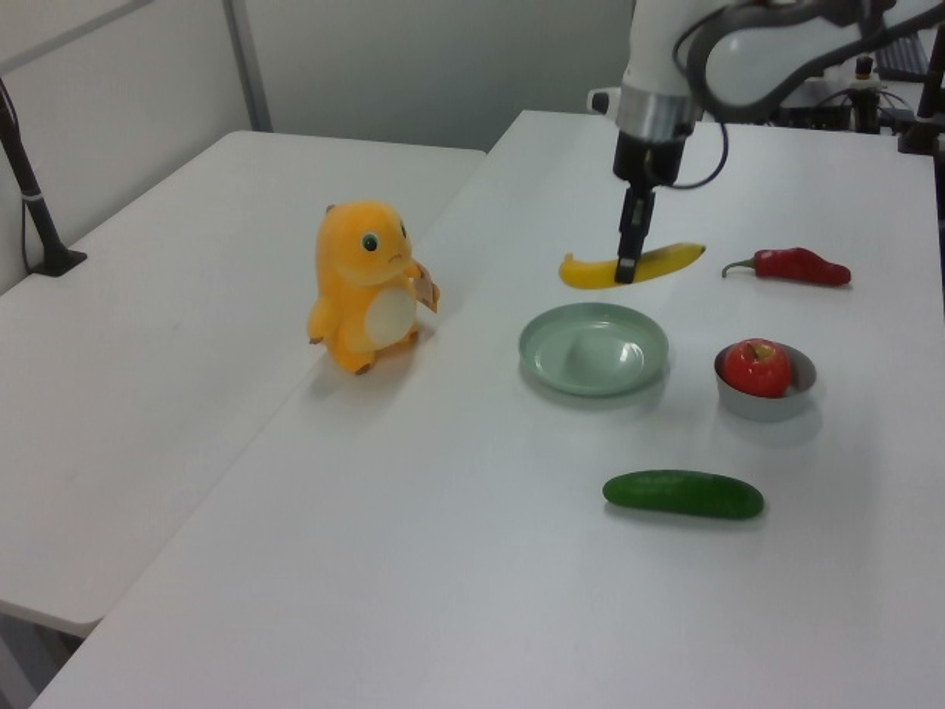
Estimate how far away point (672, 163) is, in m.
1.00
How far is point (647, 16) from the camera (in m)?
0.93
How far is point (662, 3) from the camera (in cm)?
91.0
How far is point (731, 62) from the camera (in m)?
0.83
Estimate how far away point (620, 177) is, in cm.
102.1
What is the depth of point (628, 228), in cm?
101.0
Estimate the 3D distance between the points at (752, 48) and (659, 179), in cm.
20.9
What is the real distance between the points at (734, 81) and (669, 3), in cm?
13.3
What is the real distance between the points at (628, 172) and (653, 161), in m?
0.03
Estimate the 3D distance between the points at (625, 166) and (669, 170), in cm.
4.9
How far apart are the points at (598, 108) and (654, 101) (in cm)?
9.5
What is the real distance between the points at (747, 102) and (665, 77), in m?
0.13
